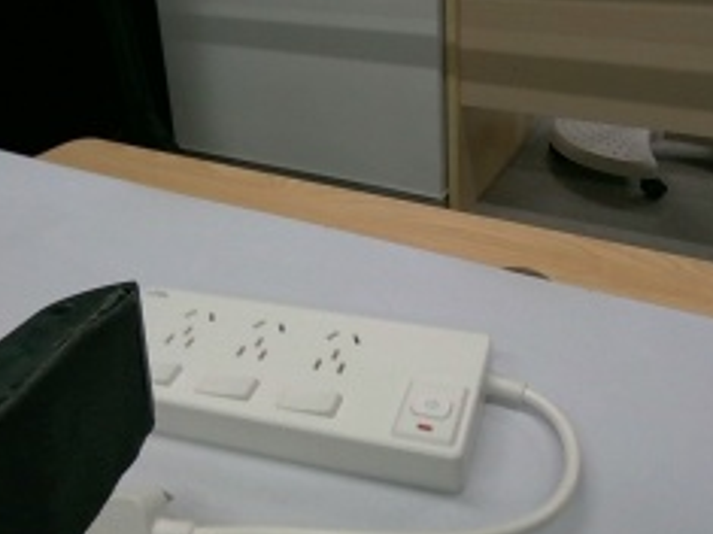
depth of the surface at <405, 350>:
342 millimetres
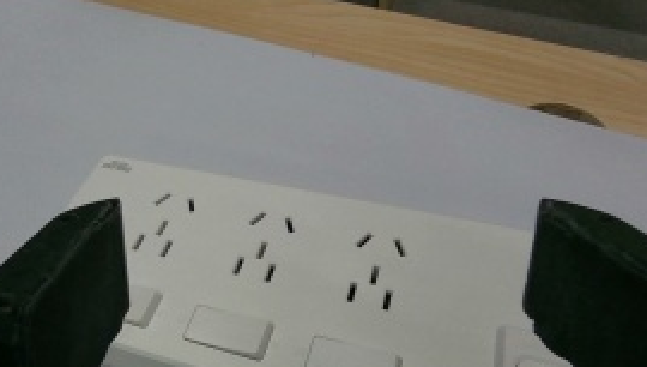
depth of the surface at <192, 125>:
285 millimetres
